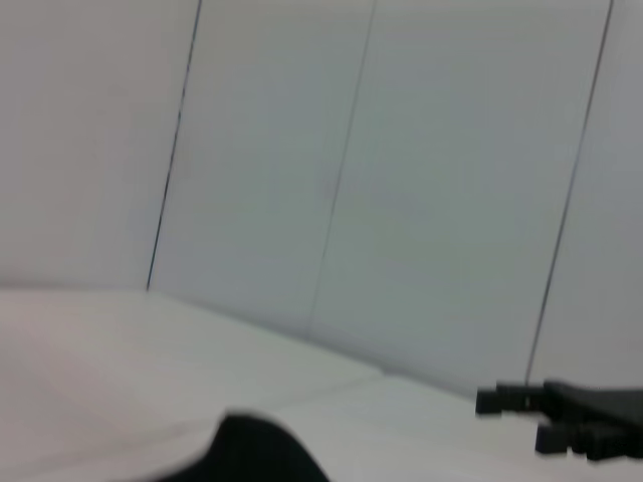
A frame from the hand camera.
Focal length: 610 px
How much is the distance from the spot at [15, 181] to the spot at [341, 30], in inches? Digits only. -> 23.0
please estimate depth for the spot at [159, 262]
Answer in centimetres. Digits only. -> 119.5
